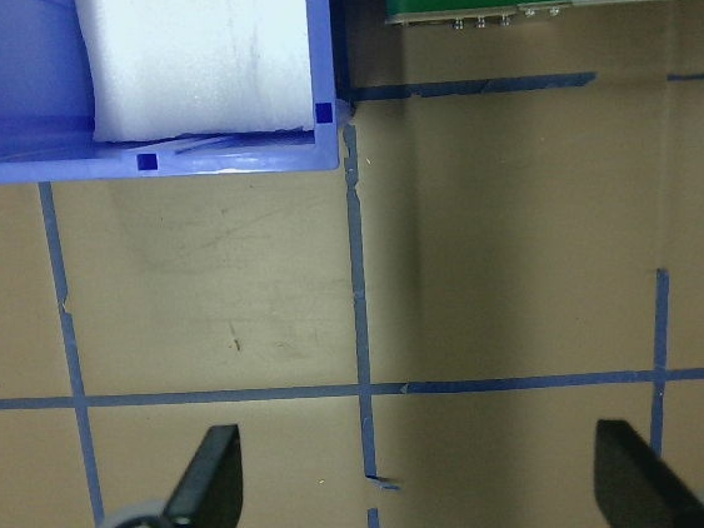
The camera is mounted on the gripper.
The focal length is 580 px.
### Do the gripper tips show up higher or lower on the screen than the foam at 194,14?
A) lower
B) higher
A)

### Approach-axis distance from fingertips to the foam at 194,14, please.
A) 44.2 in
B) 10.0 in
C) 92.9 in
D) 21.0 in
B)

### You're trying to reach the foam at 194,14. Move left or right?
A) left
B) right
A)

